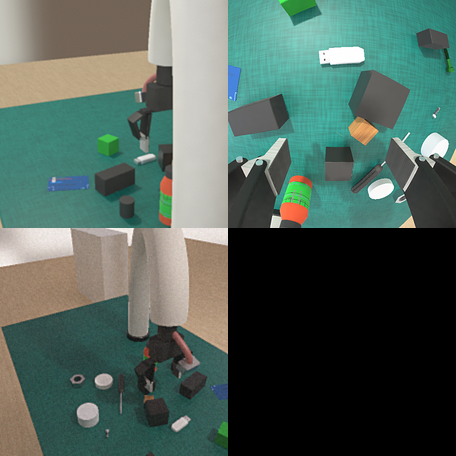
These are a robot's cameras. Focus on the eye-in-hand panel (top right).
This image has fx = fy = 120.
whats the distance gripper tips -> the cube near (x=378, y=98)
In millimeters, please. Roughly 60 mm.
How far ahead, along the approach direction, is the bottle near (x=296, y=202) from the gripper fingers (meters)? Roughly 0.016 m.
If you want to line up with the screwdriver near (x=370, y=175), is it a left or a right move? Right.
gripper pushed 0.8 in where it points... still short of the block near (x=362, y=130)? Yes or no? Yes.
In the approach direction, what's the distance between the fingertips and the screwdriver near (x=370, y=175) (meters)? Roughly 0.061 m.
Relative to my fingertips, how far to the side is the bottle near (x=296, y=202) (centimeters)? Left: 5.6 cm.
